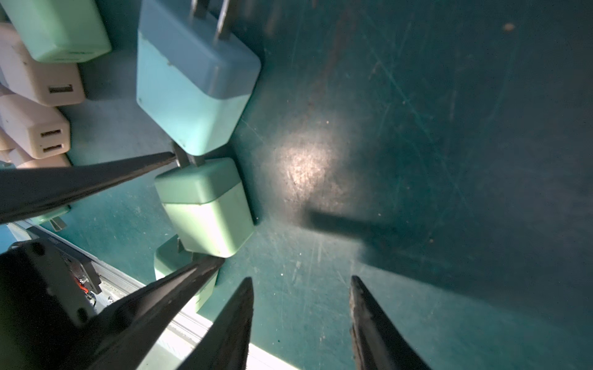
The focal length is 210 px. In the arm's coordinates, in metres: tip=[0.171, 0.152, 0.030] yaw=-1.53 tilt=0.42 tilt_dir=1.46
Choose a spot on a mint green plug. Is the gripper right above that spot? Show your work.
Mint green plug: at (205, 208)
Going straight down, the gripper lands at: (323, 256)
Error right in the image ≈ -0.052 m
Error up in the image ≈ 0.032 m
Image right, in the arm's axes = (cos(yaw), sin(yaw)) = (cos(-1.53), sin(-1.53)) = (0.041, -0.999)
Image up, in the arm's axes = (-sin(yaw), cos(yaw)) = (0.999, 0.041)
Move = error right × image right + error up × image up = -0.052 × (0.041, -0.999) + 0.032 × (0.999, 0.041) = (0.030, 0.053) m
Goal = tip + move = (0.171, 0.152) + (0.030, 0.053) = (0.201, 0.205) m
Length of the move = √(0.030² + 0.053²) = 0.061 m
Lined up (within 0.02 m)? 0.061 ≥ 0.02, so no
